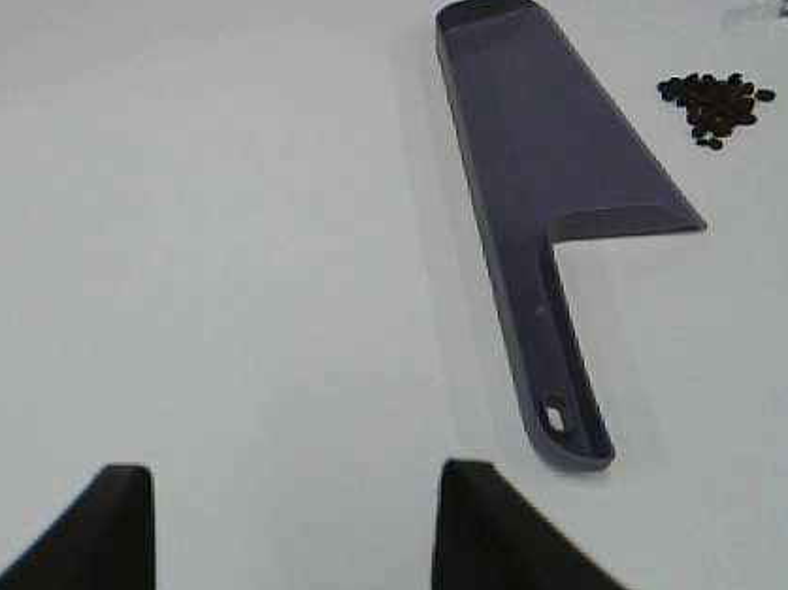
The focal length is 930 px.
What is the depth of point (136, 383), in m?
0.447
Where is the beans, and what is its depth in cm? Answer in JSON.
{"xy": [713, 104], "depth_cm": 55.9}
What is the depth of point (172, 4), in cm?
66.4
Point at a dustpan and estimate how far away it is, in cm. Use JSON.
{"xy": [549, 157], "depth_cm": 53.5}
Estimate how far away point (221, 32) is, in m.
0.638
